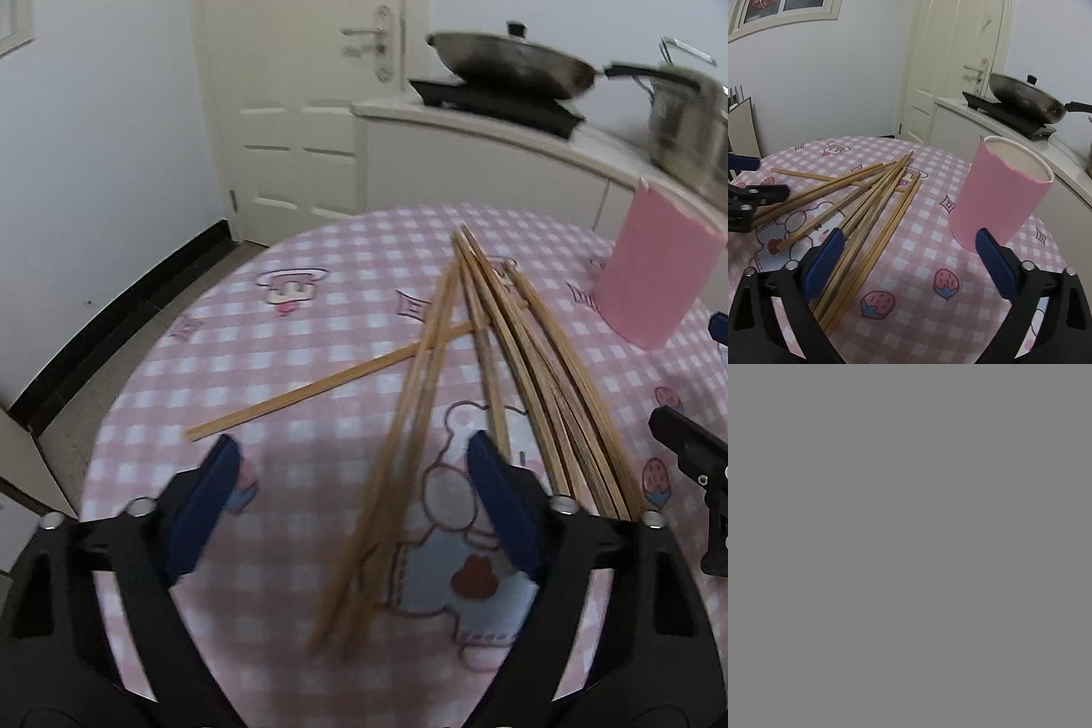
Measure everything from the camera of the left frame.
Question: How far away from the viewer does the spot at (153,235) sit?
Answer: 120.5 cm

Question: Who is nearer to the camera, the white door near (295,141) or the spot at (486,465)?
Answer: the spot at (486,465)

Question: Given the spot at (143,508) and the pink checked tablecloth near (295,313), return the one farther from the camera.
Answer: the pink checked tablecloth near (295,313)

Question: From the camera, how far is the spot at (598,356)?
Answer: 19.6 cm

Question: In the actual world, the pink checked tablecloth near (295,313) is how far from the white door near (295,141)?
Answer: 114.2 cm

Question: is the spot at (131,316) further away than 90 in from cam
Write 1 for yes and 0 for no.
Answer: 0

